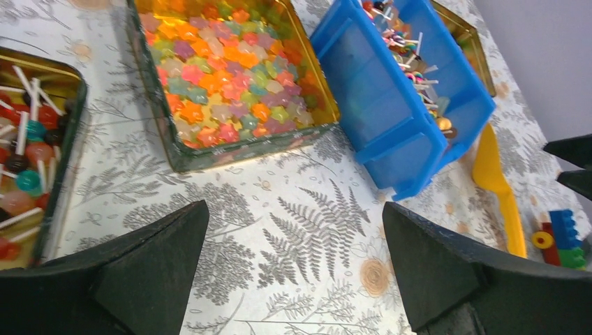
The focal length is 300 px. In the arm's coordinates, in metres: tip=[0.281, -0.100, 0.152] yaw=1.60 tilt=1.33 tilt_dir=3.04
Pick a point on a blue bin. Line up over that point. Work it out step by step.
Blue bin: pixel (401, 146)
Where the gripper would land: (219, 251)
Gap right in the picture ≈ 0.160 m
Gap up in the picture ≈ 0.109 m
Picture right, in the arm's axes = (cos(yaw), sin(yaw)) = (cos(1.60), sin(1.60)) = (-0.029, 1.000)
Picture up, in the arm's axes = (-sin(yaw), cos(yaw)) = (-1.000, -0.029)
Move = gap right × picture right + gap up × picture up = 0.160 × (-0.029, 1.000) + 0.109 × (-1.000, -0.029) = (-0.114, 0.157) m
New position = tip + move = (0.281, -0.100) + (-0.114, 0.157) = (0.167, 0.057) m
Length of the move = √((-0.114)² + 0.157²) = 0.194 m
Lined up before moving (within 0.02 m)? 0.194 ≥ 0.02, so no
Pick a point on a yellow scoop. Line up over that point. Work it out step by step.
Yellow scoop: pixel (488, 174)
Where the gripper would land: (219, 251)
Gap right in the picture ≈ 0.396 m
Gap up in the picture ≈ 0.142 m
Picture right, in the arm's axes = (cos(yaw), sin(yaw)) = (cos(1.60), sin(1.60)) = (-0.029, 1.000)
Picture up, in the arm's axes = (-sin(yaw), cos(yaw)) = (-1.000, -0.029)
Move = gap right × picture right + gap up × picture up = 0.396 × (-0.029, 1.000) + 0.142 × (-1.000, -0.029) = (-0.153, 0.392) m
New position = tip + move = (0.281, -0.100) + (-0.153, 0.392) = (0.128, 0.292) m
Length of the move = √((-0.153)² + 0.392²) = 0.421 m
Lined up before moving (within 0.02 m)? 0.421 ≥ 0.02, so no
